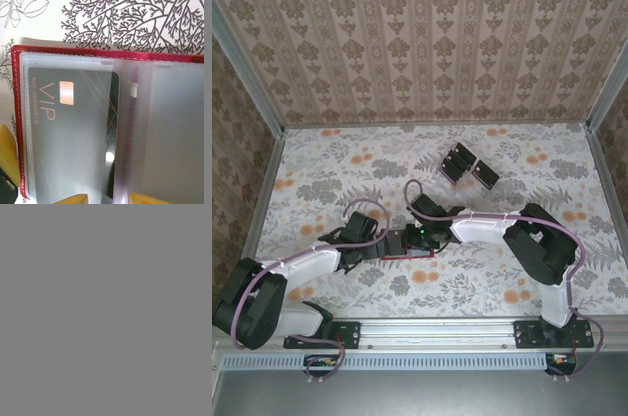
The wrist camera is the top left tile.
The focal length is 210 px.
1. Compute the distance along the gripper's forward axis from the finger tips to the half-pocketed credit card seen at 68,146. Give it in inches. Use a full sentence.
Only counting the approach direction, the half-pocketed credit card seen at 68,146 is forward of the fingertip plane by 1.2 in.
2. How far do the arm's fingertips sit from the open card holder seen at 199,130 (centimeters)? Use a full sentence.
The distance from the fingertips to the open card holder seen at 199,130 is 5.0 cm.
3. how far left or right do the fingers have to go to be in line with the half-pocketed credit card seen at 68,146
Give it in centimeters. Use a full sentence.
For the fingers to line up with the half-pocketed credit card seen at 68,146, the hand should shift 2.2 cm left.
